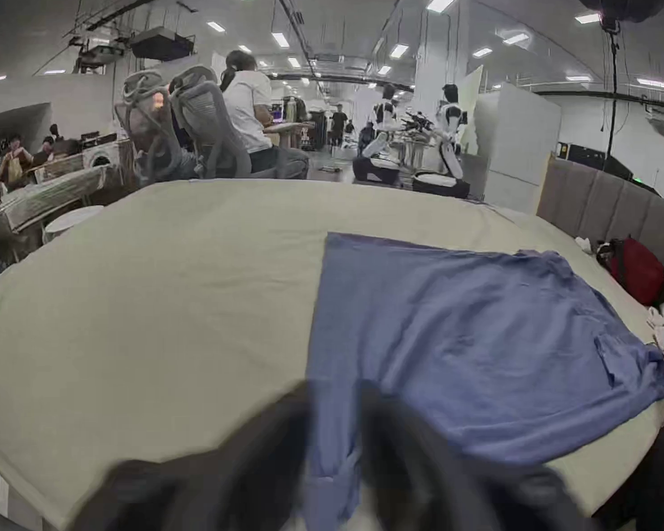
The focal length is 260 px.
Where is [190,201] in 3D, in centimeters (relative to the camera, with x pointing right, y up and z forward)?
(-45.4, 20.8, 72.5)

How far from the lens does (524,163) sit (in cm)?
252.5

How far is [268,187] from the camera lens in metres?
0.906

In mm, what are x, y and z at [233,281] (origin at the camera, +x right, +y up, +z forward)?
(-144, -23, 354)

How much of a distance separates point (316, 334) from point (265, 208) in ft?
1.604

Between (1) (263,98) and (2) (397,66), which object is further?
(2) (397,66)

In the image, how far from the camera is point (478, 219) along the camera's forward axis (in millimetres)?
794

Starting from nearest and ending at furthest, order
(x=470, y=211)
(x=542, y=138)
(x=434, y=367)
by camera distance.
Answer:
(x=434, y=367)
(x=470, y=211)
(x=542, y=138)

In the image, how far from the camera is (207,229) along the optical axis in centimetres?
52.1

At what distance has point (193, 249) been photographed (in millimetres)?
437

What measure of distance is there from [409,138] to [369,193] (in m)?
3.359

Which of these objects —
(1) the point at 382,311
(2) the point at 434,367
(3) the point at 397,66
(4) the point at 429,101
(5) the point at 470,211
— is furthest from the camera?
(3) the point at 397,66

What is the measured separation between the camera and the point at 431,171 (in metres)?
3.063

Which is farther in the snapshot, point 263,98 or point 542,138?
point 542,138

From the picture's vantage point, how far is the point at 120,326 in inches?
9.72

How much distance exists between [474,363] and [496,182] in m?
3.376

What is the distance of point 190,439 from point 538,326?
46.3 cm

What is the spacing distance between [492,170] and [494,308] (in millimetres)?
3207

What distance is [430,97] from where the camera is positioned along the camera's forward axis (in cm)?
476.2

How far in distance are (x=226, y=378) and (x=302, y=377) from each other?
7.3 cm

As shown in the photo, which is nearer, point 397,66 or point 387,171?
point 387,171

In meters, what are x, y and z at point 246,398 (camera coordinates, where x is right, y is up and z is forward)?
(-0.076, -0.118, 0.199)

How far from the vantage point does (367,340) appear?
275mm
